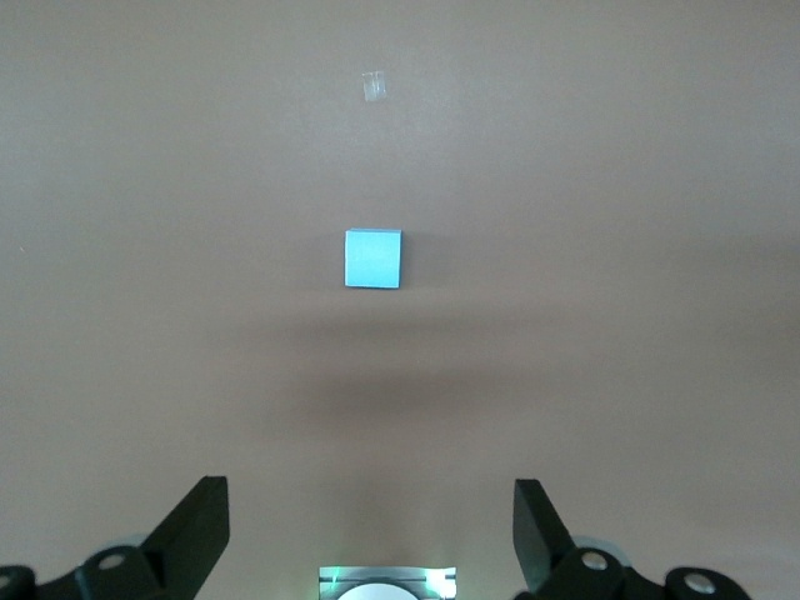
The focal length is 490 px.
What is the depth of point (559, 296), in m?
0.599
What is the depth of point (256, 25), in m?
0.536
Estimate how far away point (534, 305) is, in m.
0.602
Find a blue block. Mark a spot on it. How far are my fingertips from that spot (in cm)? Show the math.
Where the fingertips would meet: at (373, 488), depth ≈ 16.4 cm
Blue block: at (370, 249), depth ≈ 53.3 cm
Ahead = object depth − fingertip depth = 53.3 − 16.4 = 36.9 cm
Right of the fingertips ≈ -2.6 cm
Down from the fingertips ≈ -12.4 cm
Straight-line distance = √(ahead² + right² + down²) = √(36.9² + (-2.6)² + (-12.4)²) = 39.0 cm
